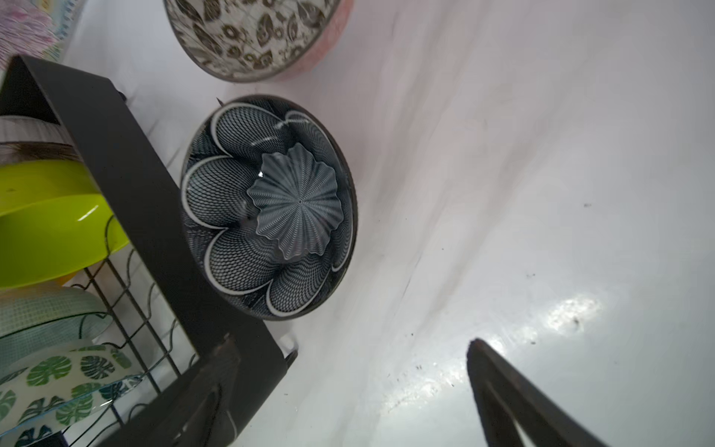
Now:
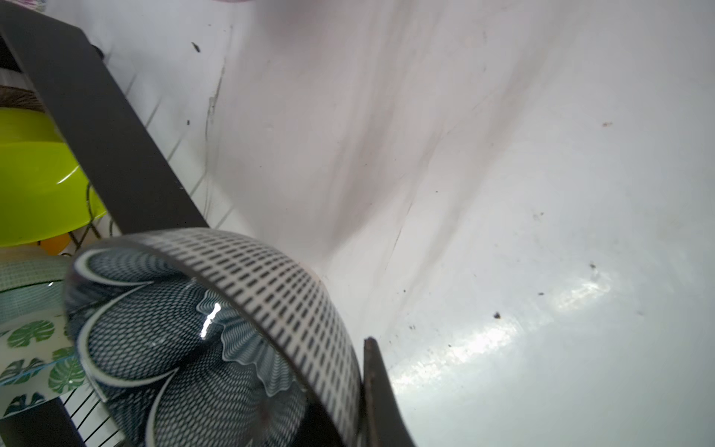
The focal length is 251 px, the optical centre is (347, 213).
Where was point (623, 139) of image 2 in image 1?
[600, 220]
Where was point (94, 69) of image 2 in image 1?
[121, 115]
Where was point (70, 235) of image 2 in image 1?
[85, 269]
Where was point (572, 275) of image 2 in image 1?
[559, 329]
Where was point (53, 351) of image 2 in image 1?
[72, 388]
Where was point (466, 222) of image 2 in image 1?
[469, 278]
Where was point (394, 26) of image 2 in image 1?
[408, 106]
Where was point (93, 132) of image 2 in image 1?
[128, 187]
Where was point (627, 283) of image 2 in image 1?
[604, 338]
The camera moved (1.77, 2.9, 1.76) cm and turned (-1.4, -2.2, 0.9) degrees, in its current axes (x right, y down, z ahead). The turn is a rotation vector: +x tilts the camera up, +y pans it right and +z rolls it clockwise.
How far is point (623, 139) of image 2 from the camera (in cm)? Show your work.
Same point in image 1: (600, 220)
Lens distortion: small
Without the rotation = (600, 220) rotated by (1.4, 2.2, -0.9) degrees = (620, 210)
Disparity in y = 210 - 139 = 71 px
Pixels from centre = 210 - 213 = -3 px
Depth = (focal length · move down - pixels from centre · move ahead) / disparity = (251 · 2.9 - (-3) · 1.76) / 71 = (727.9 - (-5.28)) / 71 = 733.18 / 71 = 10.3 cm
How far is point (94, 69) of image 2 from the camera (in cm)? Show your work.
Same point in image 1: (121, 115)
Lens distortion: small, but non-square pixels can throw off triangulation
Depth by eye ≈ 18.6 cm
